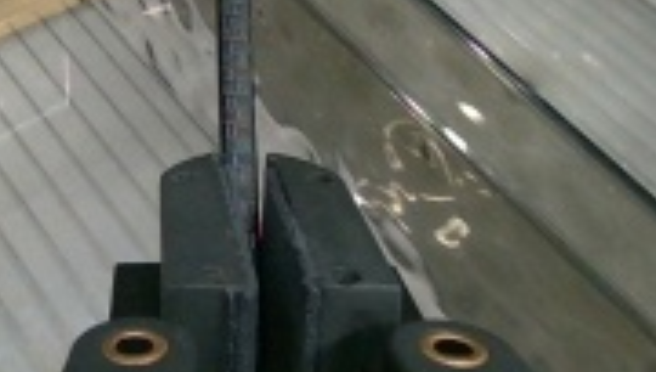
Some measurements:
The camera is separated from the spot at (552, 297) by 16.4 centimeters.
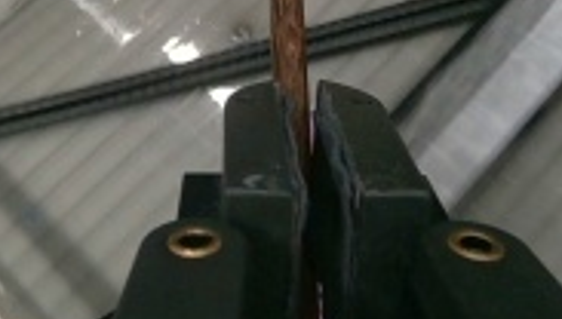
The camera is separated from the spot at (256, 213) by 7.6 centimeters.
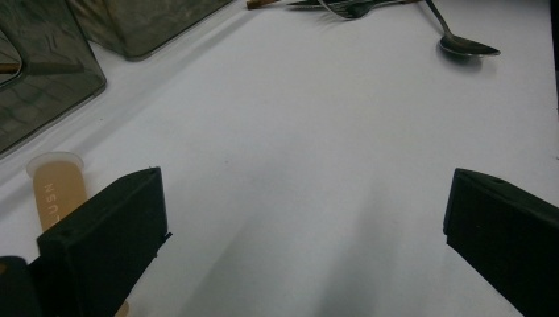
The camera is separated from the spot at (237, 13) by 24.3 centimeters.
